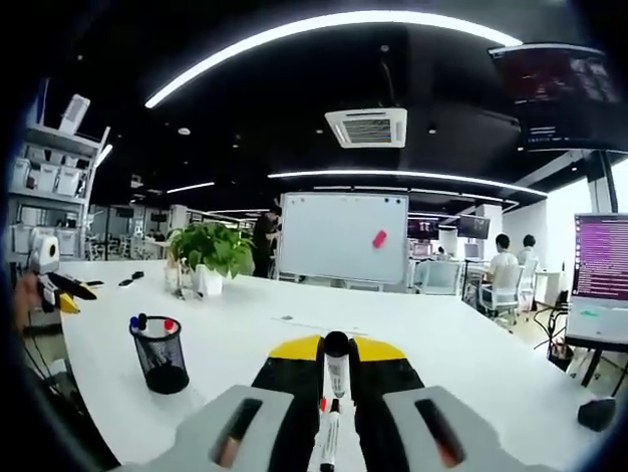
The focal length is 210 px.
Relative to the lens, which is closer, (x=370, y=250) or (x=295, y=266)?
(x=370, y=250)

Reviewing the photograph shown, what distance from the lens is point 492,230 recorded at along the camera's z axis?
4431 mm

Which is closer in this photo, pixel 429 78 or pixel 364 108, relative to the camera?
pixel 429 78

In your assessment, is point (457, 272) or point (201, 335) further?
point (457, 272)

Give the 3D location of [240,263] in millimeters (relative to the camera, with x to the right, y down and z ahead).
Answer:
(-305, 112, 833)

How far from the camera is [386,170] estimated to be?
3975 millimetres

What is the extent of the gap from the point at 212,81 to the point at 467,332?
3040mm

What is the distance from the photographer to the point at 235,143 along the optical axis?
3.307 metres

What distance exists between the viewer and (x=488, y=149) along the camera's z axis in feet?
7.708

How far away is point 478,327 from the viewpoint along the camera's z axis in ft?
1.539

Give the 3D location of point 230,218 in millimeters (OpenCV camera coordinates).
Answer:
(-2144, -456, 5112)

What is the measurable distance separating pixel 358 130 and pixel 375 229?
1.713m

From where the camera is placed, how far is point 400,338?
1.561 ft

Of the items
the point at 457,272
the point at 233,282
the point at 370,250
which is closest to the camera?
the point at 233,282

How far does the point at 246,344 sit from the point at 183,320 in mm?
228

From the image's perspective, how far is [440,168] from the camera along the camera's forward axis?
346.1 cm

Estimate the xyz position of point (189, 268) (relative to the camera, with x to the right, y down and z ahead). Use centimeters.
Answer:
(-56.9, 14.2, 83.3)

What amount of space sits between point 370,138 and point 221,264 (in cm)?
260.7

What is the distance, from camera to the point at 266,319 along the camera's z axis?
23.65 inches

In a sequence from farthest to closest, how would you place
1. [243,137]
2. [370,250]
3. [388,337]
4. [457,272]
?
1. [243,137]
2. [457,272]
3. [370,250]
4. [388,337]

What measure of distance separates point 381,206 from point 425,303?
74.9cm

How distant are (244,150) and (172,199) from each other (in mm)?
2985

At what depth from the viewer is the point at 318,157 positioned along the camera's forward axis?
3756mm
